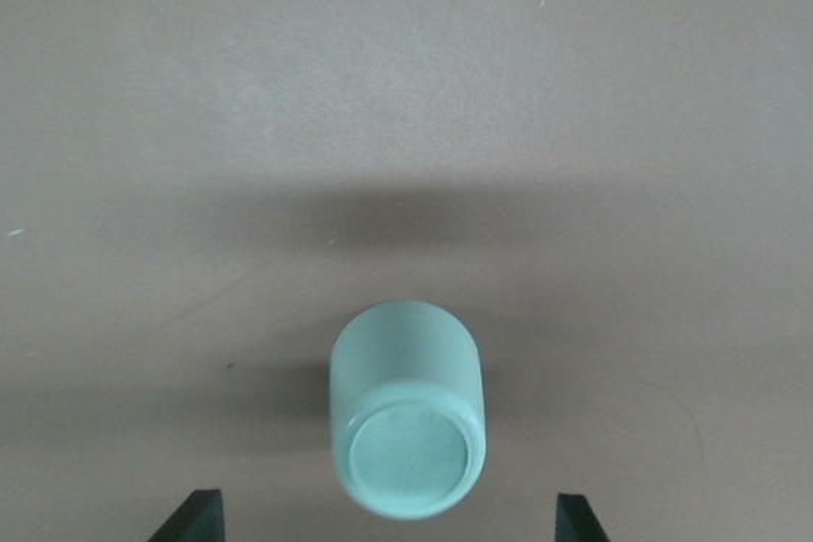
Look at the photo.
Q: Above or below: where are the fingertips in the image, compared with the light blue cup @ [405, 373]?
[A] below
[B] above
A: A
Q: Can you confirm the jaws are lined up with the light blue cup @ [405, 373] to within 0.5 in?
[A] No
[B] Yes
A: A
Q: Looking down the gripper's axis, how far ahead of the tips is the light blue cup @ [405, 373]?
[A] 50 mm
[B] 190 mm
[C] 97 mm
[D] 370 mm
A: A
